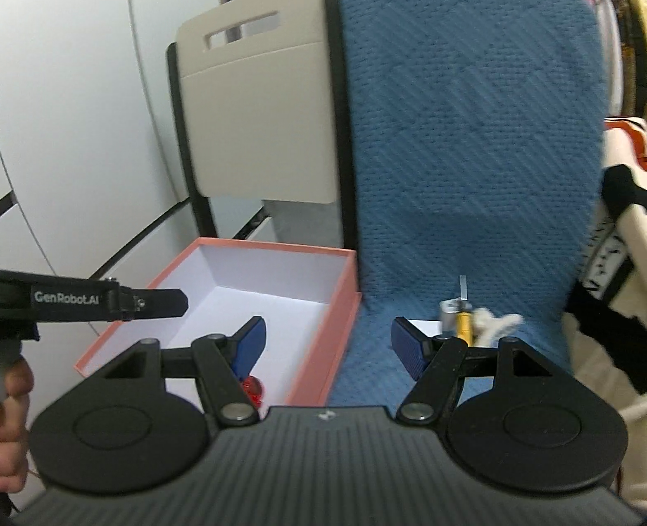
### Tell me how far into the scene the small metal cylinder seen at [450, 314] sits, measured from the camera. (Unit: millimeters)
The estimated depth of the small metal cylinder seen at [450, 314] from the camera is 438 millimetres.

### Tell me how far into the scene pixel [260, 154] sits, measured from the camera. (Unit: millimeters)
The estimated depth of pixel [260, 154] from the camera is 428 millimetres.

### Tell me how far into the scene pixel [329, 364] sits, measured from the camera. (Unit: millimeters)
The estimated depth of pixel [329, 364] from the camera is 398 millimetres.

